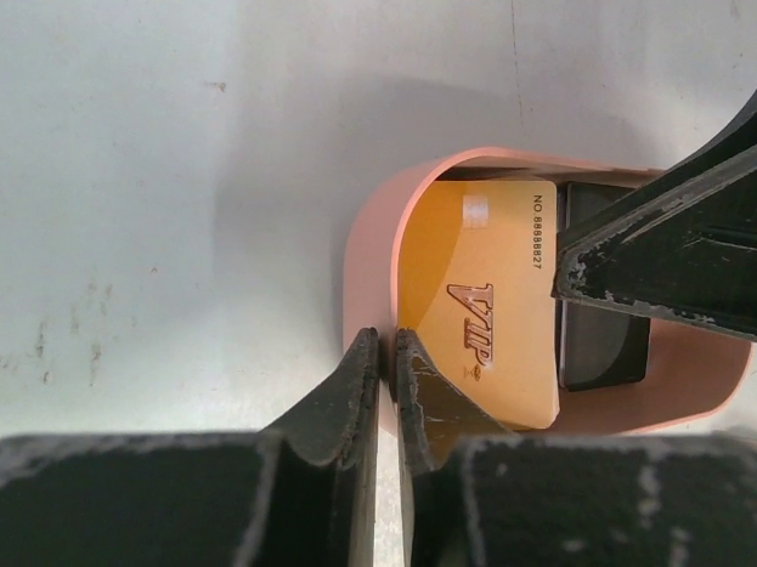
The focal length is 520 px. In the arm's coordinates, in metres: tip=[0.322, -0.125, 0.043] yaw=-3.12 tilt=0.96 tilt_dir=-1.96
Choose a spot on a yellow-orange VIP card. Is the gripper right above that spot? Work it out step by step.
Yellow-orange VIP card: pixel (479, 242)
Going straight down, the gripper lands at: (335, 326)
Error right in the image: about 0.043 m
Error up in the image: about 0.029 m
Image right, in the arm's axes = (cos(yaw), sin(yaw)) = (cos(-3.12), sin(-3.12)) = (-1.000, -0.022)
Image up, in the arm's axes = (-sin(yaw), cos(yaw)) = (0.022, -1.000)
Move = error right * image right + error up * image up = 0.043 * (-1.000, -0.022) + 0.029 * (0.022, -1.000) = (-0.042, -0.030) m
New position = tip + move = (0.322, -0.125) + (-0.042, -0.030) = (0.280, -0.155) m
Length of the move = sqrt((-0.042)^2 + (-0.030)^2) = 0.052 m
Lined up (within 0.02 m)? 0.052 >= 0.02, so no
